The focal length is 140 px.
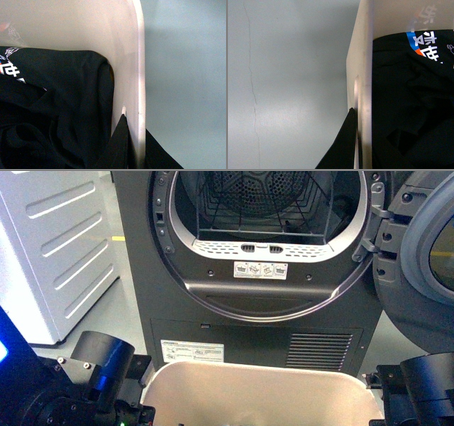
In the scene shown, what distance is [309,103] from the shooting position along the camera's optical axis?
287 millimetres

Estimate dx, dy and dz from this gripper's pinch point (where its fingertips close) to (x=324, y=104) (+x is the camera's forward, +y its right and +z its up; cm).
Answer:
(18.7, -4.3, -1.8)

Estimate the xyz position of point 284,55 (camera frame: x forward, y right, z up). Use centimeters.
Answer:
(28.7, -11.6, 6.4)

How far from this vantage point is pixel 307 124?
0.286m

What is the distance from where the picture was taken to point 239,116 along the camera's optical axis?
0.279 m

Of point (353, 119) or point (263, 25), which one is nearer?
point (353, 119)

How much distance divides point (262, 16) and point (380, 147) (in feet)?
1.099

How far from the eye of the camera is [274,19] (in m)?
0.288

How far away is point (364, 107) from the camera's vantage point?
2.62 inches

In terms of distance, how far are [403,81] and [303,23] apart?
0.229 metres

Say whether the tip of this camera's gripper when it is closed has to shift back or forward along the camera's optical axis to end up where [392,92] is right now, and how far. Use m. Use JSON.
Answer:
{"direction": "forward", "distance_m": 0.143}

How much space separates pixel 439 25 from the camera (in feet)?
0.756

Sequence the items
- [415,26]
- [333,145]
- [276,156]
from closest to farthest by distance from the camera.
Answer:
[333,145] → [415,26] → [276,156]

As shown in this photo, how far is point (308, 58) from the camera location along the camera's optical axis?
0.289 m

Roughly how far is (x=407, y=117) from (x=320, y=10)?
0.887 feet

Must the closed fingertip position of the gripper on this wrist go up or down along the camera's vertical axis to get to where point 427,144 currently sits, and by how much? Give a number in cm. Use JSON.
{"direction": "down", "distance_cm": 7.6}

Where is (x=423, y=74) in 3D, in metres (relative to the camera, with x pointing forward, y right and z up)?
(0.246, 0.146, 0.021)

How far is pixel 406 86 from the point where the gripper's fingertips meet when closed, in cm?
18.1

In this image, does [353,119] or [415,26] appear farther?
[415,26]

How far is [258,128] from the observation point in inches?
11.04

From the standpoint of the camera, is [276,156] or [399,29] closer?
[399,29]

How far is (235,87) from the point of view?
0.921 ft

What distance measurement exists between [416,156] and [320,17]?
31.4 centimetres

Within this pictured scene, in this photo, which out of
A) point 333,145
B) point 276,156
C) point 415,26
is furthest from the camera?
point 276,156

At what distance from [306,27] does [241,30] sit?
5.21 inches

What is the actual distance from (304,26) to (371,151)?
288mm

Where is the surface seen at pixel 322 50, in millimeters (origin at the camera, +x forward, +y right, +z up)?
(291, -39, 75)
